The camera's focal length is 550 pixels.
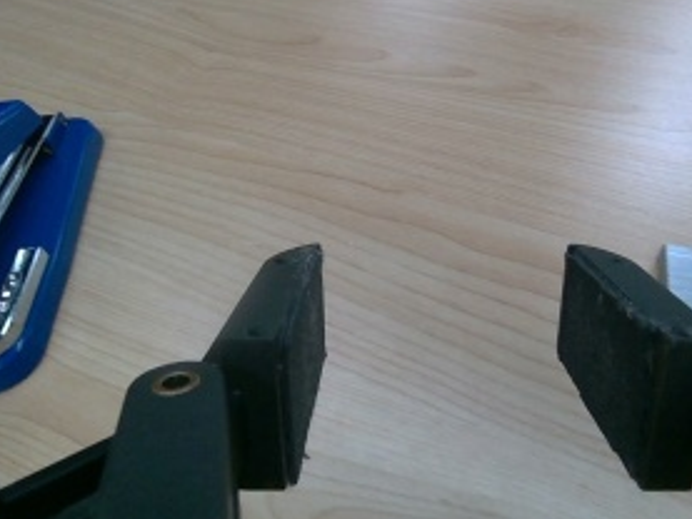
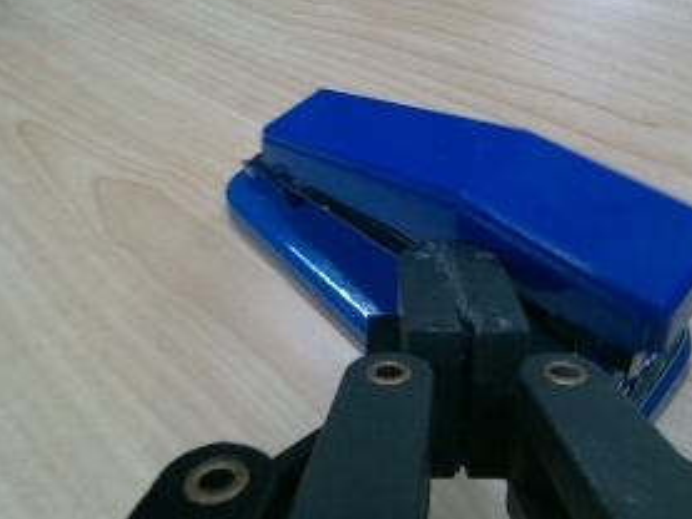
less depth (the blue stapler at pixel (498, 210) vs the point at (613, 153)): the blue stapler at pixel (498, 210)
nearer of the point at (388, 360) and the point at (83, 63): the point at (388, 360)
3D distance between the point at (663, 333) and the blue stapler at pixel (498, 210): 0.033 meters
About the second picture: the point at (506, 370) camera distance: 0.075 meters
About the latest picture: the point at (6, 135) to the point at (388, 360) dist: 0.221 meters
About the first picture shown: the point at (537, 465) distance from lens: 0.158 meters
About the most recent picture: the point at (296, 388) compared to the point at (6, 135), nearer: the point at (296, 388)
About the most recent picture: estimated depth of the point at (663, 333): 0.076 meters
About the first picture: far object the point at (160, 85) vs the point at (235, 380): the point at (160, 85)
